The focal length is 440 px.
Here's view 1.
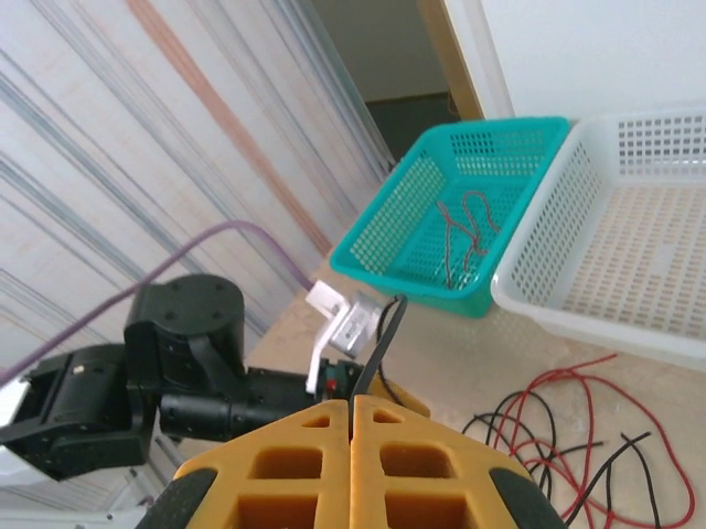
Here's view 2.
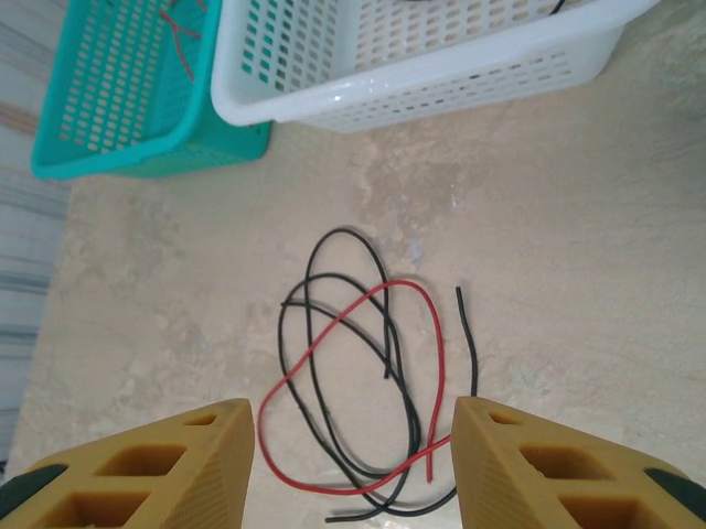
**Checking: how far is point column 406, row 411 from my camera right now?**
28.2 centimeters

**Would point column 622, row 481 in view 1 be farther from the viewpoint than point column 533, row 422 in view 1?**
no

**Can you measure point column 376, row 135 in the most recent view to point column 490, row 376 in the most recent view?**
19.9 centimeters

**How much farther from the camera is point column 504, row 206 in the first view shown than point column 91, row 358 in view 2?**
22.0 centimeters

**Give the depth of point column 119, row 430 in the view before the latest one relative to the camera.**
28.4 centimeters

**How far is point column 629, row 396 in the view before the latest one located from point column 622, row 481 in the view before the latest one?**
8.6 centimeters

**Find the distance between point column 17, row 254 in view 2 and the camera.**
61.4 centimeters

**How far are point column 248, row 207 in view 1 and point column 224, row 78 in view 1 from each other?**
22.9 centimeters

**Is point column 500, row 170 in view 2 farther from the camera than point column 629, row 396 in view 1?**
no

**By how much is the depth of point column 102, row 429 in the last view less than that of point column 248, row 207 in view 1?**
36.5 centimeters

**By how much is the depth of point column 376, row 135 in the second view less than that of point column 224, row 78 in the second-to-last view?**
40.8 centimeters

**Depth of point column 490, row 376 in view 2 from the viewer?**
26.2 centimeters

